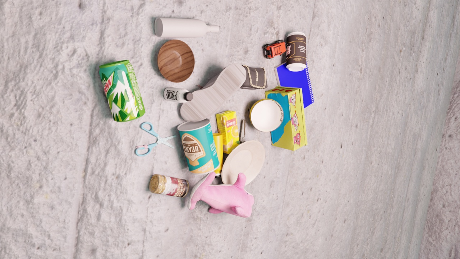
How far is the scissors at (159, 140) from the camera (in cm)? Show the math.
Edges: (135, 147), (173, 147)
Physical size across the line of sight ≈ 11.1 cm
Apparent size = 173 − 135 = 38 px
Focal length ≈ 330 px
Depth = focal length × physical size ÷ apparent size = 330 × 11.1 ÷ 38 = 96.4 cm
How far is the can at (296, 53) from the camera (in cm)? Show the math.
Edges: (296, 31), (296, 71)
Physical size across the line of sight ≈ 14.6 cm
Apparent size = 71 − 31 = 40 px
Depth = focal length × physical size ÷ apparent size = 330 × 14.6 ÷ 40 = 120.5 cm
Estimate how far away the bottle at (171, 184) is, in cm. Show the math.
Edges: (149, 182), (188, 189)
Physical size across the line of sight ≈ 11.9 cm
Apparent size = √((188 − 149)² + (189 − 182)²) = 40 px
Depth = focal length × physical size ÷ apparent size = 330 × 11.9 ÷ 40 = 98.2 cm
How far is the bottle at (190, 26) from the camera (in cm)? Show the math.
Edges: (154, 27), (219, 29)
Physical size across the line of sight ≈ 18.7 cm
Apparent size = √((219 − 154)² + (29 − 27)²) = 65 px
Depth = focal length × physical size ÷ apparent size = 330 × 18.7 ÷ 65 = 94.9 cm
